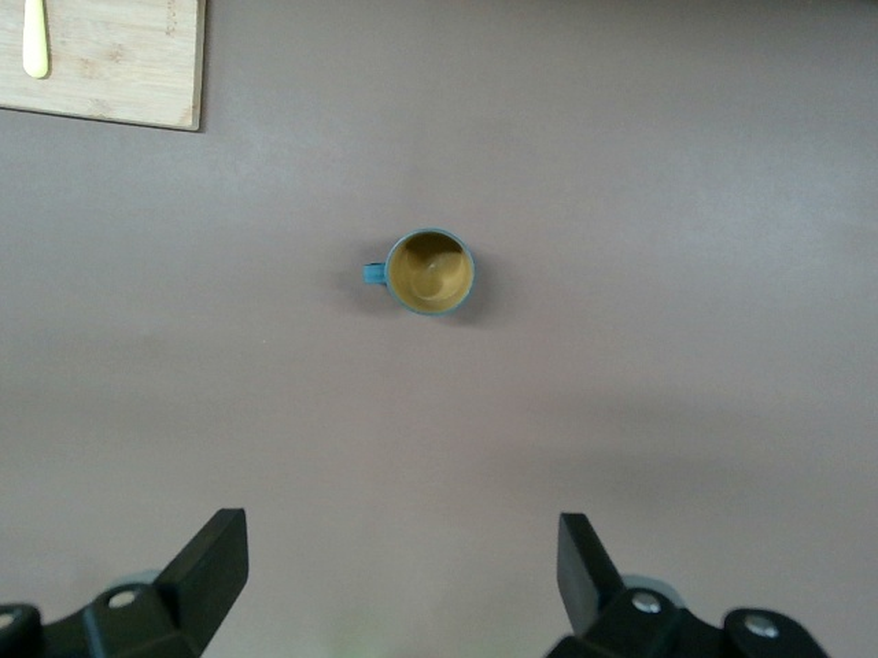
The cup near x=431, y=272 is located 17.3 inches from the end effector's fingertips.
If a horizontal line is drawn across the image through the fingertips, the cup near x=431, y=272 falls above it.
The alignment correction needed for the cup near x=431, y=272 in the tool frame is 0.1 inches to the right and 3.0 inches up.
